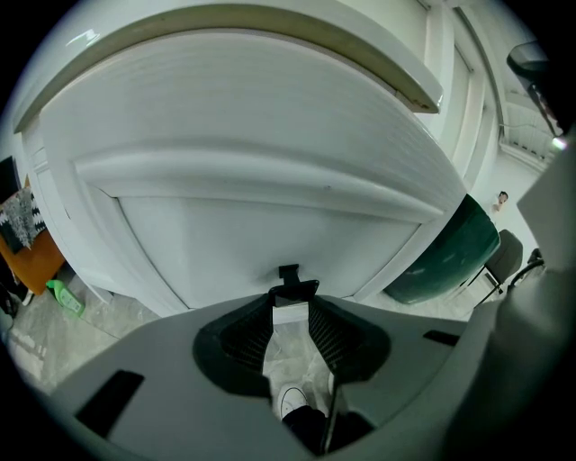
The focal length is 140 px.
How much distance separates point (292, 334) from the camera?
1.540 feet

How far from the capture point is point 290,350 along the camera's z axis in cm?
42.7

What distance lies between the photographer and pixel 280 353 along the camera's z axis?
415mm

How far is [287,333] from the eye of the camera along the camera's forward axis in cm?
46.9
